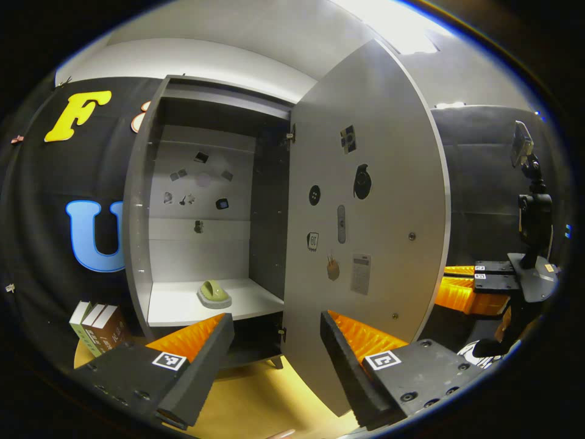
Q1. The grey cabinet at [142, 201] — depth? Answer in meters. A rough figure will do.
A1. approx. 0.37 m

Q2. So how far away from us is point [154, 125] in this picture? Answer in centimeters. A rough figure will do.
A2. approx. 33 cm

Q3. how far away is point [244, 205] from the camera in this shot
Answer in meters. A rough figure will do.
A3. approx. 0.70 m

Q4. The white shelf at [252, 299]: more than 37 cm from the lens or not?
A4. yes

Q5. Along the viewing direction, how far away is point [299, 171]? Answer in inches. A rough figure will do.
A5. approx. 17 in

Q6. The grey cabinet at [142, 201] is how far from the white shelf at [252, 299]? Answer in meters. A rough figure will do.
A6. approx. 0.42 m

